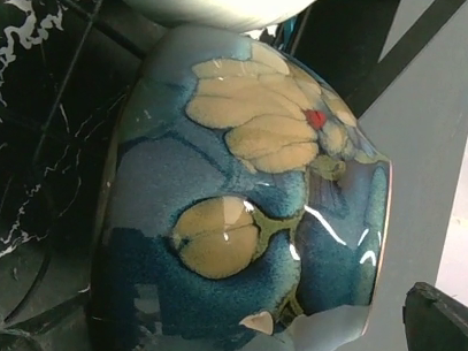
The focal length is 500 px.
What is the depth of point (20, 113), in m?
0.17
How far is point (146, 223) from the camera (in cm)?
11.2
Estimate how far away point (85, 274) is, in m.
0.21
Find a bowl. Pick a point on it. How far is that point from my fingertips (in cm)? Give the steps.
Where the fingertips would meet: pixel (263, 291), depth ≈ 14.9 cm
Bowl: pixel (239, 249), depth ≈ 11.2 cm
Forward = object depth - fingertip depth = 11.2 - 14.9 = -3.7 cm
Right of the fingertips ≈ -0.3 cm
Down from the fingertips ≈ -1.4 cm
Straight-line distance = √(forward² + right² + down²) = √((-3.7)² + (-0.3)² + (-1.4)²) = 4.0 cm
